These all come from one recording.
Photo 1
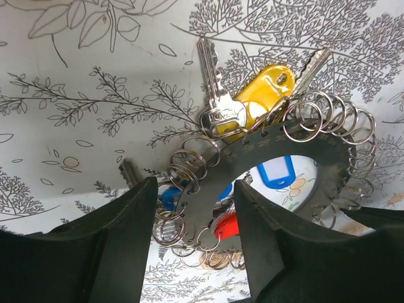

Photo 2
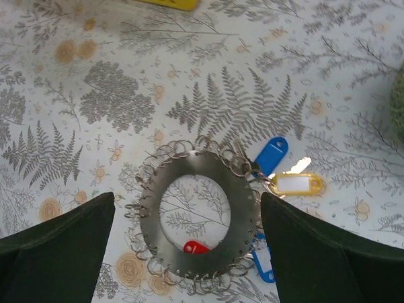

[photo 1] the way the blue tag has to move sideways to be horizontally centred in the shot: left.
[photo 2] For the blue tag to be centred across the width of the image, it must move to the left.
